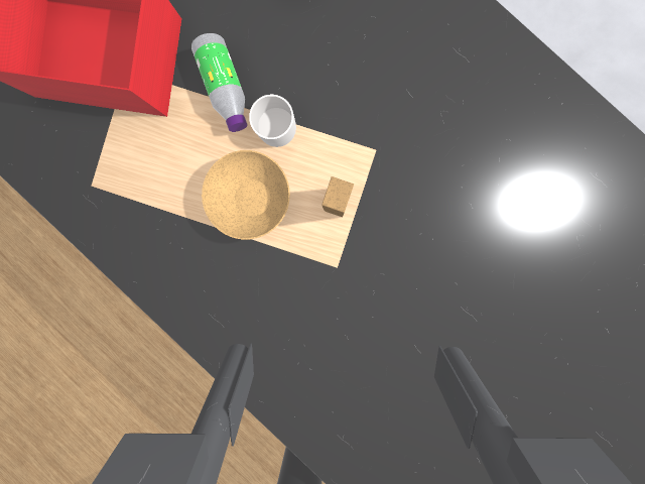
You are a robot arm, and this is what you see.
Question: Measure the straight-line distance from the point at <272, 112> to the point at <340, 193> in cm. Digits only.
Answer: 20

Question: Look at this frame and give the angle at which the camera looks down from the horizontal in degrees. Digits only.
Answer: 87

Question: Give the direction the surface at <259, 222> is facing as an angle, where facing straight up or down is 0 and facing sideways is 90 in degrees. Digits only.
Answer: 42

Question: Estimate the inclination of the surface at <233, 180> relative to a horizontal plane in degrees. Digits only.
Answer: 40

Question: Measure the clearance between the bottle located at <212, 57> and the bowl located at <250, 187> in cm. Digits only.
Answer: 4

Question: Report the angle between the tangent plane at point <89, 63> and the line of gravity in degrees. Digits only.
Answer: 90

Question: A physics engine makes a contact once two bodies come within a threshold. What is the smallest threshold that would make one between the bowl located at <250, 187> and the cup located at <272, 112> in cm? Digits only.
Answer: 2

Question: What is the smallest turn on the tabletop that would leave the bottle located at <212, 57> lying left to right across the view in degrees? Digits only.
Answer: 70

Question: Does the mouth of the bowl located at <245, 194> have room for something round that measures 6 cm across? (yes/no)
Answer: yes

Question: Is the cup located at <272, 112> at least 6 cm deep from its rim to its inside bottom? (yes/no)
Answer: no

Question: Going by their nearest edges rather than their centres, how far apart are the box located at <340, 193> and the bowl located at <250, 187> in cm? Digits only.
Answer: 5

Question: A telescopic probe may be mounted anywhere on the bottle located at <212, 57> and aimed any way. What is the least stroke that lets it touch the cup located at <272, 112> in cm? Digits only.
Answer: 1

